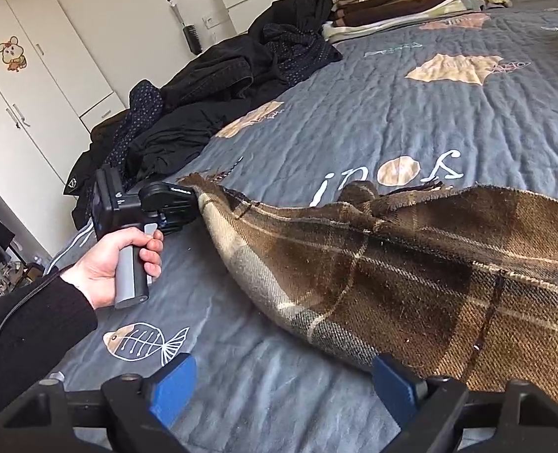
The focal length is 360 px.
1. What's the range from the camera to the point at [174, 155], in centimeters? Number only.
81.4
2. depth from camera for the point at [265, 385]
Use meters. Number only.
0.290
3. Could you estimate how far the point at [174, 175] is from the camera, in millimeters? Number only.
803
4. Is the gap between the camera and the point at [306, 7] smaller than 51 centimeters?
nope
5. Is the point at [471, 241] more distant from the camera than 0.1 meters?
yep
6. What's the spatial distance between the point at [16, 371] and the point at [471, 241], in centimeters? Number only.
46.9
